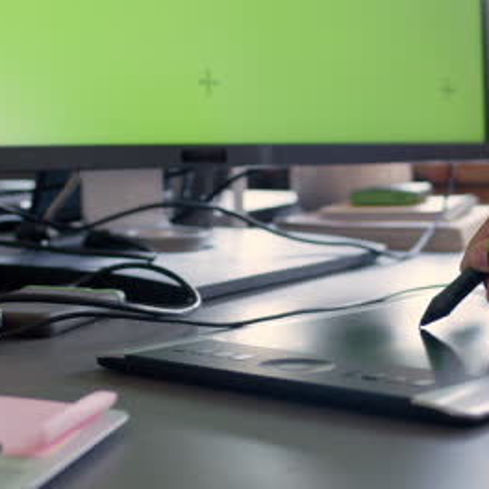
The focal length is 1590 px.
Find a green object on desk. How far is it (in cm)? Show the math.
Position in the image: (391, 195)
Endpoints: (351, 199), (430, 191)
Apparent size = √((430 − 351)² + (199 − 191)²) = 79 px
Actual size ≈ 8.3 cm
Distance = focal length × actual size ÷ apparent size = 1590 × 8.3 ÷ 79 = 167.1 cm
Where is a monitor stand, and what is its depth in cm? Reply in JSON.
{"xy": [191, 263], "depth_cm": 123.5}
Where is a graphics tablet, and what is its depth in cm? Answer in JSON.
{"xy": [399, 362], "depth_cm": 88.1}
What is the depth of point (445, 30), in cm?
140.8
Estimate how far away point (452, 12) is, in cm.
141.2
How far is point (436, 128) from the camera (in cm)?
140.1
